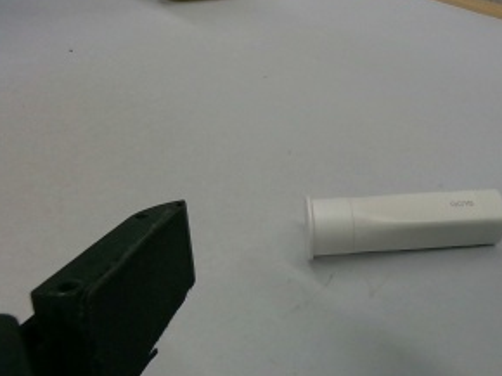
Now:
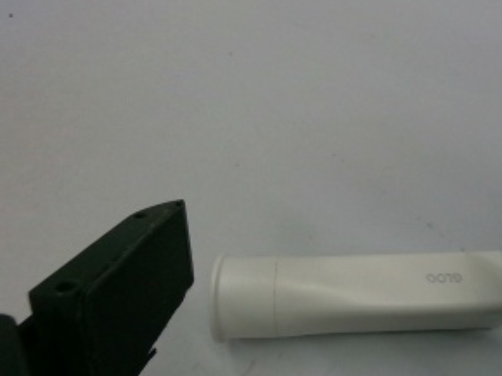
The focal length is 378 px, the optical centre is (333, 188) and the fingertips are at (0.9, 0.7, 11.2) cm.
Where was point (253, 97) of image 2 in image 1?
[290, 107]
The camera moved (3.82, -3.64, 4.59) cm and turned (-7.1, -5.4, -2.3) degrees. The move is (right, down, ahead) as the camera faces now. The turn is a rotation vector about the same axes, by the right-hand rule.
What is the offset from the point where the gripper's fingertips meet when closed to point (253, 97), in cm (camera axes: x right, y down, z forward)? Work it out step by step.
In image 1: (290, 107)
Lens distortion: small
Corrected for the turn = (290, 107) rotated by (7.1, 5.4, 2.3) degrees = (329, 56)
Disparity in x = 329 − 253 = 76 px
Pixels from centre = 329 − 333 = -4 px
Depth = (focal length × move right − pixels from centre × move ahead) ÷ disparity = (378 × 3.82 − (-4) × 4.59) ÷ 76 = (1443.96 − (-18.36)) ÷ 76 = 1462.32 ÷ 76 = 19.2 cm
Right of the camera = (x − centre x) × depth ÷ focal length = (253 − 333) × 19.2 ÷ 378 = -4.1 cm
Down from the camera = (y − centre y) × depth ÷ focal length = (97 − 188) × 19.2 ÷ 378 = -4.6 cm
Offset = (right, down, depth) − fingertips = (-4.1, -4.6, 19.2) − (0.9, 0.7, 11.2) = (-5.0, -5.3, 8.0) cm
Is that point where the fingertips would close? no
